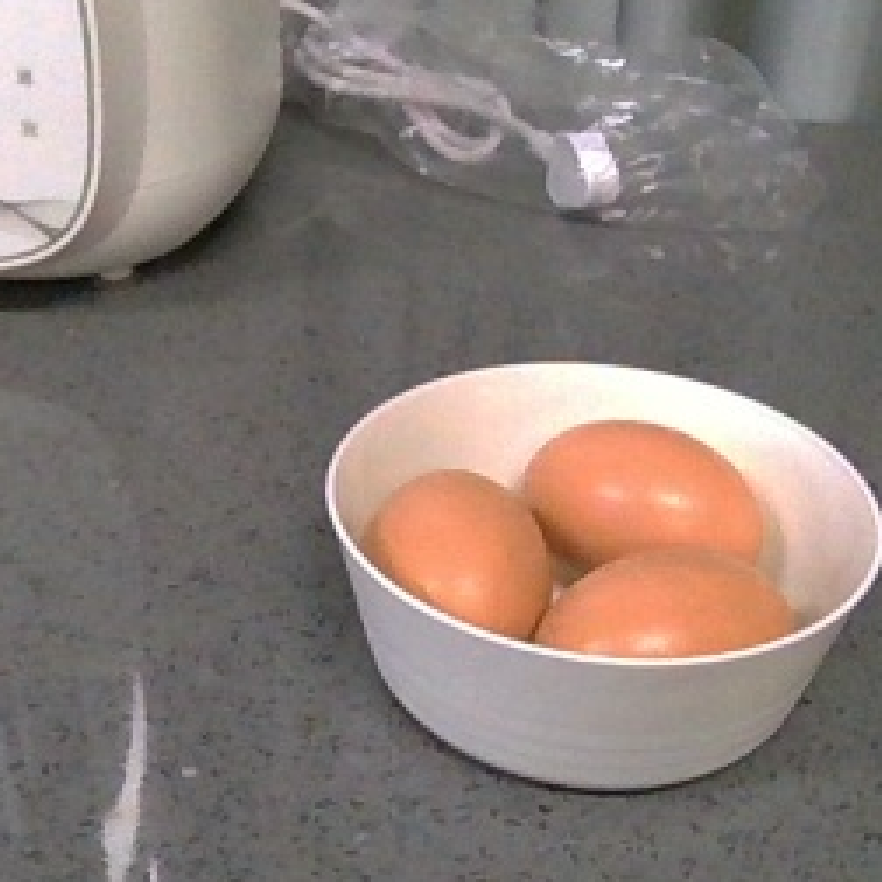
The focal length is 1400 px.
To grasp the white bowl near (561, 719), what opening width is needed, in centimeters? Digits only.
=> 10.6
